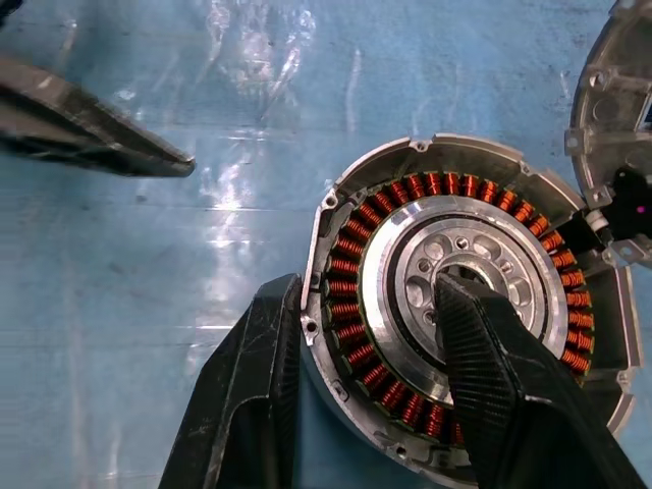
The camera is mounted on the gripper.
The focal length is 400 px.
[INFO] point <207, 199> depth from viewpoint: 0.134 meters.
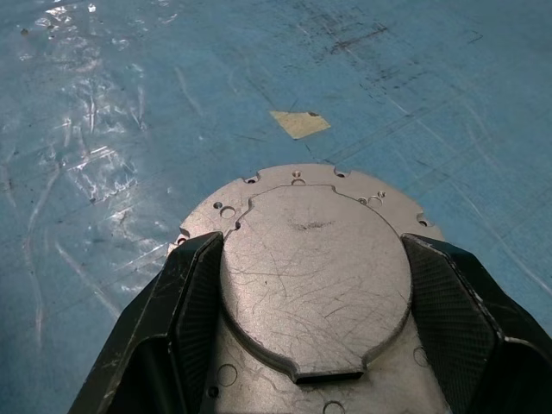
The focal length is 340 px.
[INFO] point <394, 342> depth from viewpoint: 0.085 meters.
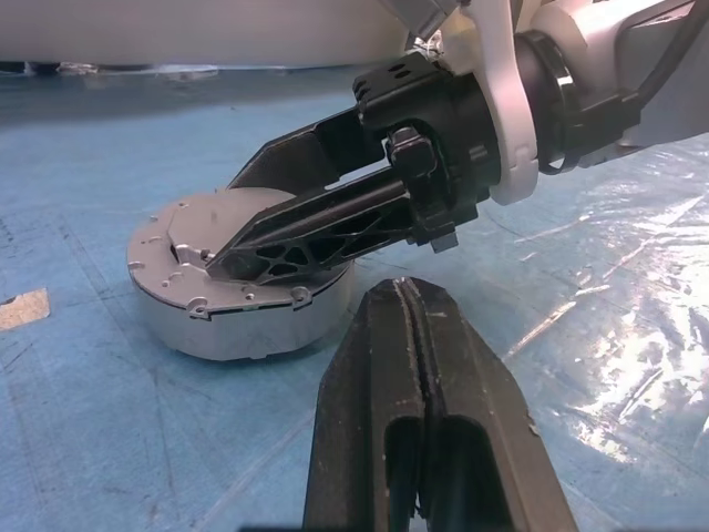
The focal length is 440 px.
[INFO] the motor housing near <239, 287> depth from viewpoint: 0.155 meters.
